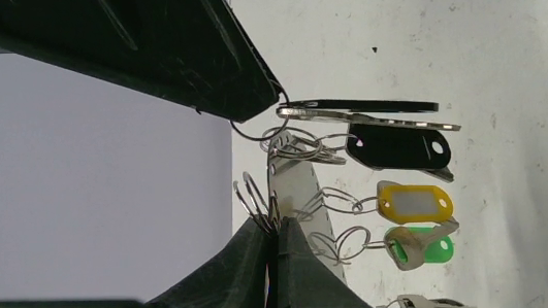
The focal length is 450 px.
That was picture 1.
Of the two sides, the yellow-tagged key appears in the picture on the right.
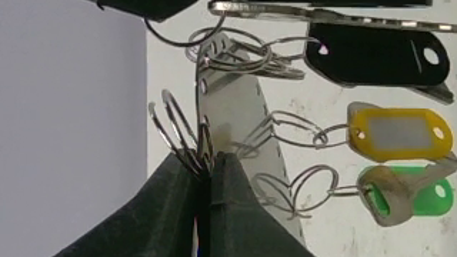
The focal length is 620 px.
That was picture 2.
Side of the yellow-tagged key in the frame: right.
